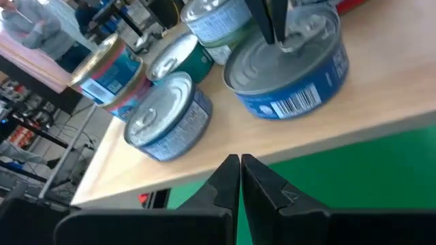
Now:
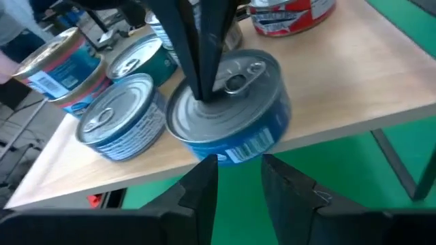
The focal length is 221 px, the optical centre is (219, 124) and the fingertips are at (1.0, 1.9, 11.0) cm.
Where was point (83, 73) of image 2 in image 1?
[125, 78]
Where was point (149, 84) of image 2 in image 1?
[188, 82]
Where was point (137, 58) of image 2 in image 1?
[174, 57]
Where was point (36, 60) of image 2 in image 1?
[85, 68]
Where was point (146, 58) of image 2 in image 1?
[183, 57]
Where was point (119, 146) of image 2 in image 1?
[164, 146]
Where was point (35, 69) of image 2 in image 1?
[85, 77]
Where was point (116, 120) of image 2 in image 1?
[160, 120]
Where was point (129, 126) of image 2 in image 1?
[172, 126]
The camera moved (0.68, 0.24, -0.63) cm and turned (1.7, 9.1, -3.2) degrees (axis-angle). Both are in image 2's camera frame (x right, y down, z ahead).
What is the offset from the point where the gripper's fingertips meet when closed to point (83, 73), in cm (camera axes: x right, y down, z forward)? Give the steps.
In image 1: (125, 78)
Lens distortion: small
Corrected for the turn = (125, 78) rotated by (-1.7, -9.1, 3.2) degrees = (84, 75)
Parallax in y = 75 - 73 = 2 px, too small to triangulate
Estimated depth ≈ 25.2 cm
Right of the camera ≈ -15.7 cm
Down from the camera ≈ -5.9 cm
From the fingertips = (right, down, depth) - fingertips = (-15.7, -5.9, 25.2) - (1.0, 1.9, 11.0) = (-16.7, -7.8, 14.2) cm
Between the fingers? no
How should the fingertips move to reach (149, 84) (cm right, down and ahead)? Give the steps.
In image 1: (188, 82)
Lens distortion: small
Corrected for the turn = (188, 82) rotated by (-1.7, -9.1, 3.2) degrees = (154, 85)
Parallax in x = 154 - 149 = 5 px, too small to triangulate
Estimated depth ≈ 20.7 cm
Right of the camera = (x - centre x) × depth / focal length = (149 - 219) × 20.7 / 221 = -6.6 cm
Down from the camera = (y - centre y) × depth / focal length = (84 - 124) × 20.7 / 221 = -3.7 cm
From the fingertips = (right, down, depth) - fingertips = (-6.6, -3.7, 20.7) - (1.0, 1.9, 11.0) = (-7.6, -5.6, 9.7) cm
Between the fingers? no
